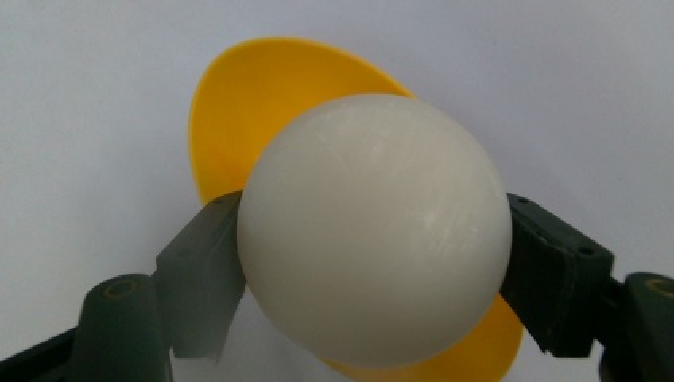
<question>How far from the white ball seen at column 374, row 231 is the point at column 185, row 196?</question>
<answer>Approx. 12.7 centimeters.</answer>
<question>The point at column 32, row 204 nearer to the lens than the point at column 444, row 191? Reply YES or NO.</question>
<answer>NO.</answer>
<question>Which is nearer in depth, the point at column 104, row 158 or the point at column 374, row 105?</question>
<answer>The point at column 374, row 105.</answer>
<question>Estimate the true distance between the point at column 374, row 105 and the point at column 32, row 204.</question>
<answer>Approx. 18.3 centimeters.</answer>
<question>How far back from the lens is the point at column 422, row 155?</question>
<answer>Approx. 6.7 centimeters.</answer>
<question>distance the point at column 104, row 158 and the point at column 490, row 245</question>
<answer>Approx. 17.6 centimeters.</answer>
